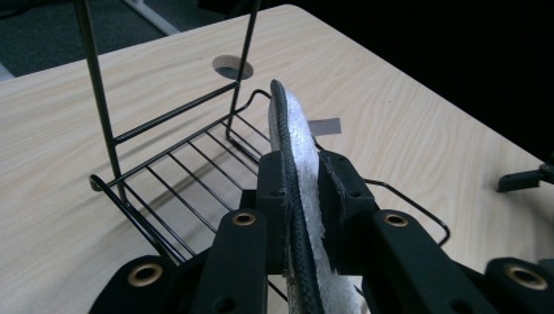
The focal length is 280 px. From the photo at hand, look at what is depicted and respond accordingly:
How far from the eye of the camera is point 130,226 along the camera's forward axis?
0.193 m

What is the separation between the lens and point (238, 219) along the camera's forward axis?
0.240 feet

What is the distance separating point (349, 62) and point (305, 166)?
1.231ft

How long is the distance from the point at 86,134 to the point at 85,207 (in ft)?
0.225

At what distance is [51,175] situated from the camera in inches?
7.87

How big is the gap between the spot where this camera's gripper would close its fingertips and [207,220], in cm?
12.2

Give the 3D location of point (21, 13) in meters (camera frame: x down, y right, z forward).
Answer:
(-0.680, -1.212, 1.340)

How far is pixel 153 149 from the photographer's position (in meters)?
0.237

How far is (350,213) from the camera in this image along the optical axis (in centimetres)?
7.7

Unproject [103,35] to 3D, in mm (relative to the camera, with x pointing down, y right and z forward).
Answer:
(-598, -855, 1388)

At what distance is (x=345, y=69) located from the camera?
0.417 m

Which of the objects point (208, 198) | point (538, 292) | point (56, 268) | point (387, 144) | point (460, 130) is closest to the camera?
point (538, 292)

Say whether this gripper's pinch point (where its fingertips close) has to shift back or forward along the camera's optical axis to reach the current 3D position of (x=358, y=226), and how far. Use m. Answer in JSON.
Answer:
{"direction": "back", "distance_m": 0.036}

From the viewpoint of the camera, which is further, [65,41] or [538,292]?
[65,41]

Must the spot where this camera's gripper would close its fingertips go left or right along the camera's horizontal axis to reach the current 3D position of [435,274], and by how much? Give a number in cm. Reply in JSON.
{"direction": "right", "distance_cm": 2.0}

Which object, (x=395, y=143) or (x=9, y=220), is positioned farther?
(x=395, y=143)

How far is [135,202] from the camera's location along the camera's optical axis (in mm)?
205

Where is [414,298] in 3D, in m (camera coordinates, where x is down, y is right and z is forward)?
(0.025, 0.024, 0.050)

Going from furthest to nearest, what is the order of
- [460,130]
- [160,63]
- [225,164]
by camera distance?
[460,130] > [160,63] > [225,164]

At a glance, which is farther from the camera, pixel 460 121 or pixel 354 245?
pixel 460 121

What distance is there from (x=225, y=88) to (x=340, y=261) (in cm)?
16.6

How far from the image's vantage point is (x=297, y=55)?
404 millimetres

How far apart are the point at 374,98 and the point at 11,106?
0.386 m

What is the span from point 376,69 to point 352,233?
42.3 cm

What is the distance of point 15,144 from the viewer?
0.676 ft

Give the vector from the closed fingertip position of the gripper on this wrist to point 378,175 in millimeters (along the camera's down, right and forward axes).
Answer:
(12, 96, 183)

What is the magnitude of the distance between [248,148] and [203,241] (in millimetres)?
99
